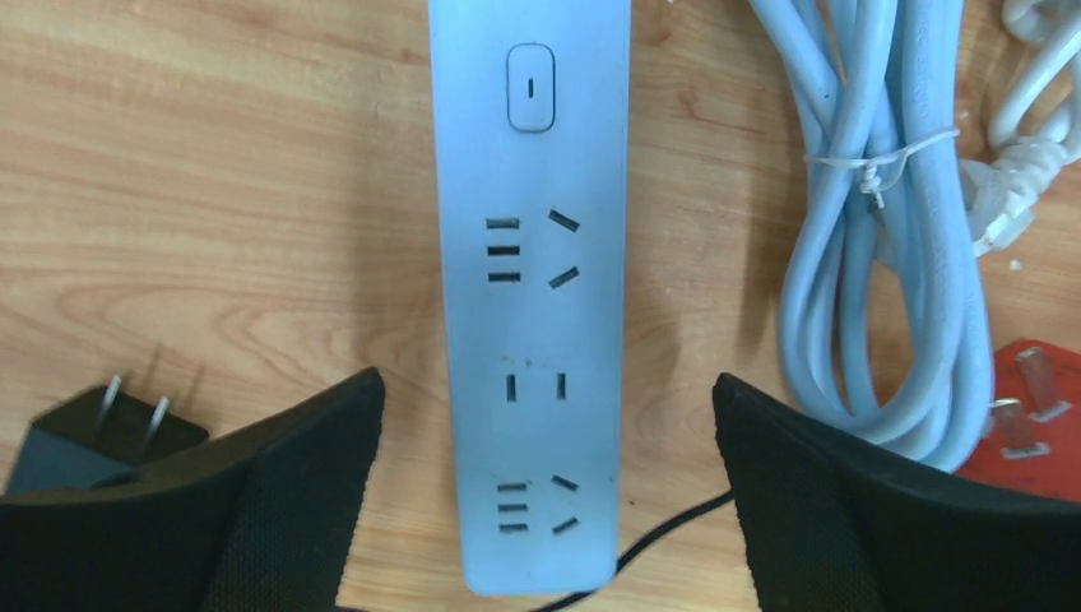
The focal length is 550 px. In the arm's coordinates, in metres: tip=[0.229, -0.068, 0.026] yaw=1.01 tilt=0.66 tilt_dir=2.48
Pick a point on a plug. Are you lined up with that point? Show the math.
Plug: at (102, 434)
Where the gripper would land if lowered vertically: (547, 380)
Error right in the image: about -0.118 m
Error up in the image: about -0.015 m
Image right, in the arm's axes = (cos(yaw), sin(yaw)) = (cos(1.01), sin(1.01)) = (0.532, 0.847)
Image up, in the arm's axes = (-sin(yaw), cos(yaw)) = (-0.847, 0.532)
Move = error right * image right + error up * image up = -0.118 * (0.532, 0.847) + (-0.015) * (-0.847, 0.532) = (-0.050, -0.108) m
Goal = tip + move = (0.229, -0.068) + (-0.050, -0.108) = (0.179, -0.176) m
Length of the move = sqrt((-0.050)^2 + (-0.108)^2) = 0.119 m
Lined up (within 0.02 m)? 0.119 >= 0.02, so no
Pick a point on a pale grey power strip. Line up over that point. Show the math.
Pale grey power strip: at (530, 56)
Where the gripper would land if lowered vertically: (547, 380)
Error right in the image: about -0.006 m
Error up in the image: about 0.078 m
Image right, in the arm's axes = (cos(yaw), sin(yaw)) = (cos(1.01), sin(1.01)) = (0.532, 0.847)
Image up, in the arm's axes = (-sin(yaw), cos(yaw)) = (-0.847, 0.532)
Move = error right * image right + error up * image up = -0.006 * (0.532, 0.847) + 0.078 * (-0.847, 0.532) = (-0.069, 0.036) m
Goal = tip + move = (0.229, -0.068) + (-0.069, 0.036) = (0.160, -0.032) m
Length of the move = sqrt((-0.069)^2 + 0.036^2) = 0.078 m
Lined up before moving (within 0.02 m)? 0.078 >= 0.02, so no
